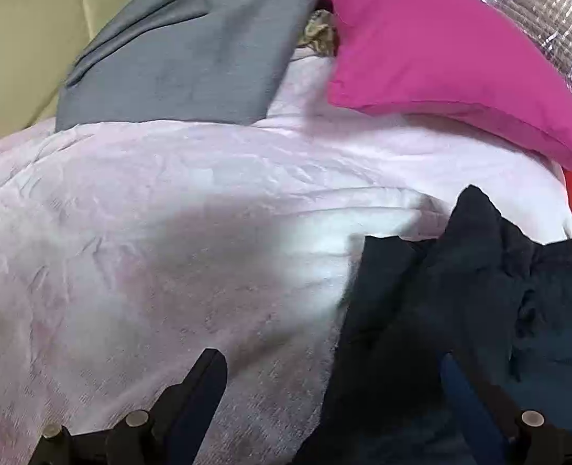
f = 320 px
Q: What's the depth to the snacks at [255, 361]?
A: no snacks in this image
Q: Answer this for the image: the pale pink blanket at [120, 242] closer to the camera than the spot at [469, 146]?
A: yes
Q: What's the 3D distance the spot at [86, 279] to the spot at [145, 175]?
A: approximately 10.6 cm
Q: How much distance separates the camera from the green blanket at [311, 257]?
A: no green blanket in view
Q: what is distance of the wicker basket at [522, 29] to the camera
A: not visible
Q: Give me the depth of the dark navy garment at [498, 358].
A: approximately 13.3 cm
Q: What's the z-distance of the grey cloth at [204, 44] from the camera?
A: approximately 31.9 cm
